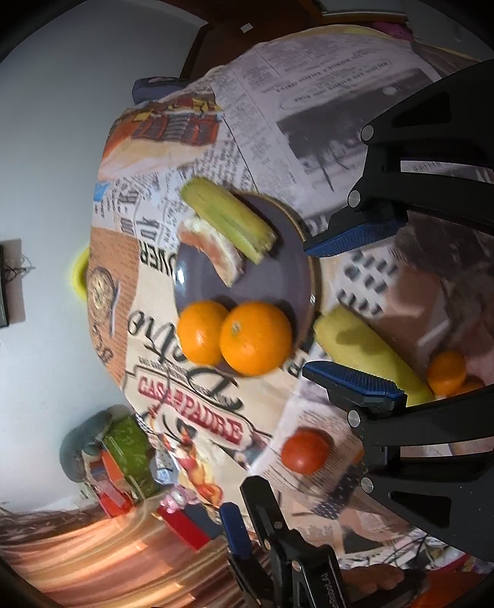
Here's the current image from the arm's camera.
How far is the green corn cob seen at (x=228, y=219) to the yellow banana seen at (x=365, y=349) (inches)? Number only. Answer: 5.9
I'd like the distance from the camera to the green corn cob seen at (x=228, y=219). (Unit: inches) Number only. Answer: 7.6
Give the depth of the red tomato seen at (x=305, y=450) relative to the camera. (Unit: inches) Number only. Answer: 7.6
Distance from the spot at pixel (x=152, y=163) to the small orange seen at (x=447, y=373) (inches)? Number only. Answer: 17.3
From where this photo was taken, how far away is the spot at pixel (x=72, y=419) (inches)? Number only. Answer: 41.3
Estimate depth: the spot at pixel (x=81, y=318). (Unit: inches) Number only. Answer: 41.0
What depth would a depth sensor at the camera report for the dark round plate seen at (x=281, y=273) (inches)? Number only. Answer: 8.3
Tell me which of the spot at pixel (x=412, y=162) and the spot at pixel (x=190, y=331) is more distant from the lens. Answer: spot at pixel (x=190, y=331)
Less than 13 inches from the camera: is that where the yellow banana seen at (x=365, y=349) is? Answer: yes
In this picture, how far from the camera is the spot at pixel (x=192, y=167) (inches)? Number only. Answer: 10.4
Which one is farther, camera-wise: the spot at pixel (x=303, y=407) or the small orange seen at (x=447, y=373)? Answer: spot at pixel (x=303, y=407)
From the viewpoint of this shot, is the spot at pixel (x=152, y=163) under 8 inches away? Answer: no
